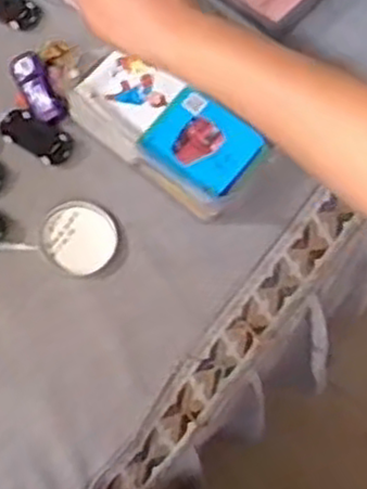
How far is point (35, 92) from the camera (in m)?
0.650
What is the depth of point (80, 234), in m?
0.630
